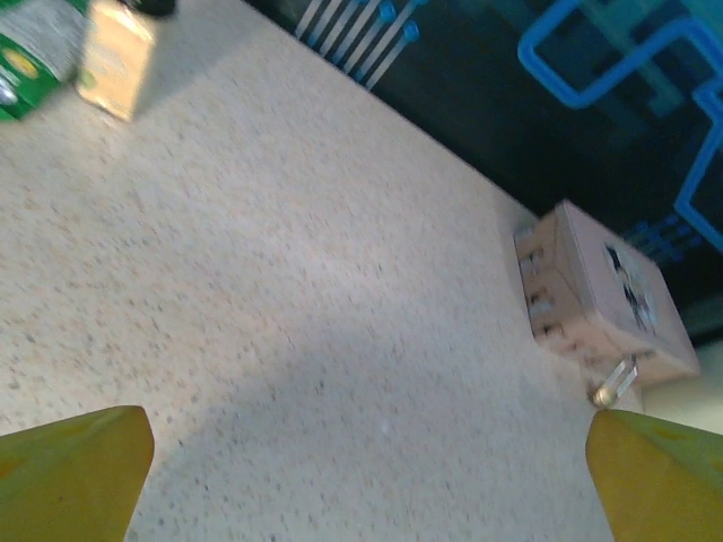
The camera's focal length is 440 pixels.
- I'd like the distance from the camera to point <190, 213>.
A. 33.5 cm
B. 15.7 cm
C. 71.5 cm
- A
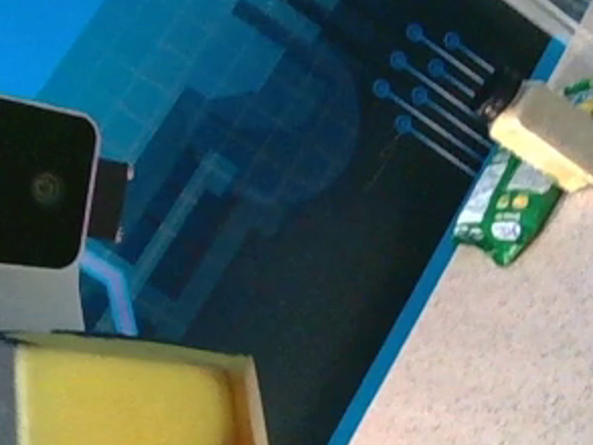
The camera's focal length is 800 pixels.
- I'd like the distance from the camera to point <23, 270>.
A. 20.2 cm
B. 8.6 cm
C. 5.6 cm
D. 13.2 cm
- A
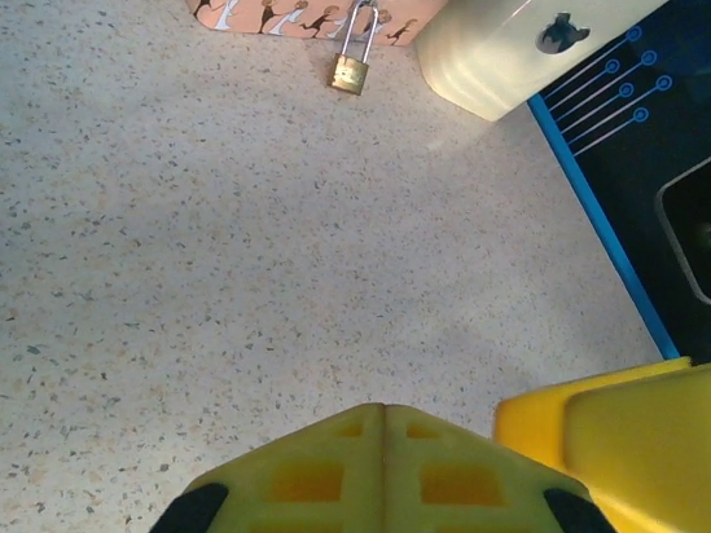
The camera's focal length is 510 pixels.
- I'd like the distance from the camera to point <576, 120>.
A. 36.9 cm
B. 66.4 cm
C. 119.5 cm
D. 215.1 cm
- B
